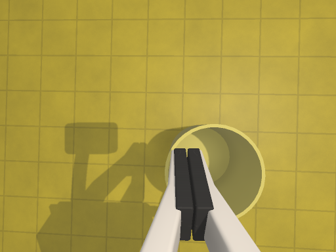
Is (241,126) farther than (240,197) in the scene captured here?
Yes

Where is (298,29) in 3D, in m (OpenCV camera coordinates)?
(0.189, -0.140, 0.252)

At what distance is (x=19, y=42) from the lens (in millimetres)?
273

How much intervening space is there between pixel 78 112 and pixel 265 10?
0.318 metres

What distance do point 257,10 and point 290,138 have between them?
0.194 m

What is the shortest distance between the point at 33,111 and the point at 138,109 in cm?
16.6

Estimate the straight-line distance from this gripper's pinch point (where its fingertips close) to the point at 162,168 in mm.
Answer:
156

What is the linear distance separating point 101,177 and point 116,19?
0.244 meters

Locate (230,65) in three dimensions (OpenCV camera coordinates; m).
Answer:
(0.092, -0.089, 0.257)

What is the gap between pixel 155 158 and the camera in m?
0.262

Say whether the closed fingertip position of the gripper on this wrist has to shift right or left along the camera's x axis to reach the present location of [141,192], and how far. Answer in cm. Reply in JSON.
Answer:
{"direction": "left", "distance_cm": 5.2}

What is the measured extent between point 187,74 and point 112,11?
0.151 meters

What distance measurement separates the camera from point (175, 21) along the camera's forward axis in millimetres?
261

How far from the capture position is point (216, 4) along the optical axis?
0.258 meters

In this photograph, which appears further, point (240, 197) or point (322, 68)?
point (322, 68)

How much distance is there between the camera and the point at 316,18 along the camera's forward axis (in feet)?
0.822

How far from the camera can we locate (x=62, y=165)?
0.883 ft

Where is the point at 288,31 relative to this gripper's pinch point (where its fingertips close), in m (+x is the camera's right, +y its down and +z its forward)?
(0.163, -0.161, 0.141)

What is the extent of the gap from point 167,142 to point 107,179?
107 mm

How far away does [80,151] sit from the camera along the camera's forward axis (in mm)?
268

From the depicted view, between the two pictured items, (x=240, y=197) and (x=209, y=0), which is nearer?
(x=240, y=197)

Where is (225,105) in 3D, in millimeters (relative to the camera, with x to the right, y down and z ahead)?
(85, -31, 257)

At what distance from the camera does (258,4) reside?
0.836ft

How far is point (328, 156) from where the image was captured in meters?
0.249

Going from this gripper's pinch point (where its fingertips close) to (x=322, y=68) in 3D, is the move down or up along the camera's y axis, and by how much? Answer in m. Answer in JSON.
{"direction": "up", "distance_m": 0.107}
